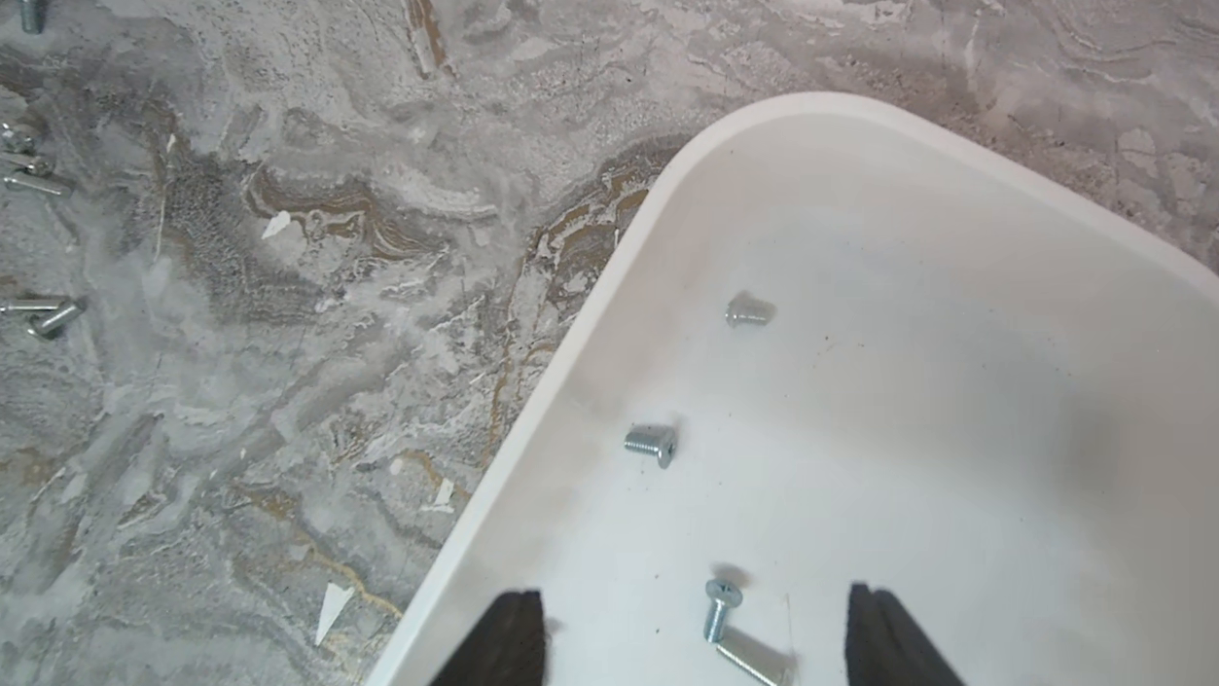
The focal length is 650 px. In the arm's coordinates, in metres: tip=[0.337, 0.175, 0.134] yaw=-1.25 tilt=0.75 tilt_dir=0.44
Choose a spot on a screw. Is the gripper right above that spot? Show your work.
Screw: at (721, 591)
Going straight down, the gripper lands at: (744, 528)
Error right in the picture ≈ -0.008 m
Error up in the picture ≈ -0.017 m
Picture right, in the arm's axes = (cos(yaw), sin(yaw)) = (cos(-1.25), sin(-1.25)) = (0.315, -0.949)
Picture up, in the arm's axes = (-sin(yaw), cos(yaw)) = (0.949, 0.315)
Move = error right · picture right + error up · picture up = -0.008 · (0.315, -0.949) + (-0.017) · (0.949, 0.315) = (-0.019, 0.002) m
Goal = tip + move = (0.337, 0.175) + (-0.019, 0.002) = (0.318, 0.177) m
Length of the move = √((-0.019)² + 0.002²) = 0.019 m
Lined up (within 0.02 m)? 0.019 < 0.02, so yes
